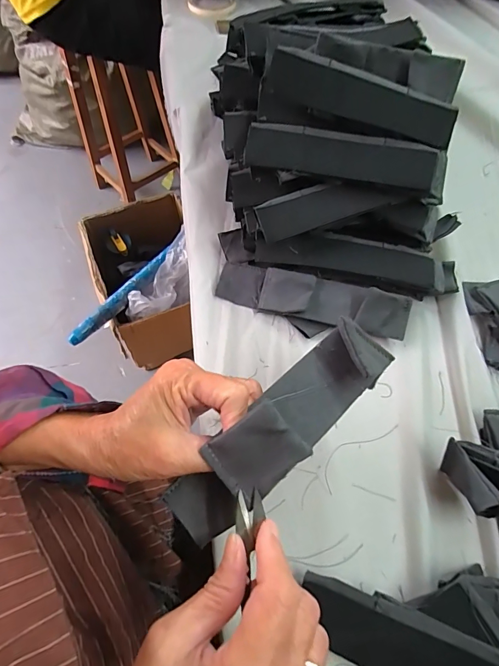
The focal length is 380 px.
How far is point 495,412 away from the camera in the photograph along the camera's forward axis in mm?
343

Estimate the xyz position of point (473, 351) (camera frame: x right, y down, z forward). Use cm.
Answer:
(22.4, 1.8, 38.0)

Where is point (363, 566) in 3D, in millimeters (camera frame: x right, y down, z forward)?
(91, 185, 301)

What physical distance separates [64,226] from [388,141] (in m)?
1.357

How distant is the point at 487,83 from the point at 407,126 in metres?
0.394

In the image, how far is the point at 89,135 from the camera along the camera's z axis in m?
1.352

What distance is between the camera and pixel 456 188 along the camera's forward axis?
1.658 feet

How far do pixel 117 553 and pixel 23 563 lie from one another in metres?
0.137

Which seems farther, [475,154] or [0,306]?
[0,306]

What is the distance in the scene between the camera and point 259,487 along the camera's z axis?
219mm

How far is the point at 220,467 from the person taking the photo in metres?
0.221

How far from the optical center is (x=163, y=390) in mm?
225

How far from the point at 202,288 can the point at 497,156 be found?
18.29 inches

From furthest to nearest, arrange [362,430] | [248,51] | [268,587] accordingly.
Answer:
[248,51], [362,430], [268,587]

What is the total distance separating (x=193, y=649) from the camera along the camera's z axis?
0.175 meters

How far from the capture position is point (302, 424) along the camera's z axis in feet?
0.784

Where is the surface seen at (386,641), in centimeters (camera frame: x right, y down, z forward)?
(9.5, 21.5, 26.4)

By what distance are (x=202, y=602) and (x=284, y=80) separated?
1.365 feet

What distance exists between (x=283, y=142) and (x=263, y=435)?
297mm

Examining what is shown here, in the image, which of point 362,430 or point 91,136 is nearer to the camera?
point 362,430

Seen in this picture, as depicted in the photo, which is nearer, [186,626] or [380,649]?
[186,626]

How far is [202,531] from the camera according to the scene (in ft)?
0.759

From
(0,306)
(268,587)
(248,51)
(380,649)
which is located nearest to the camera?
(268,587)
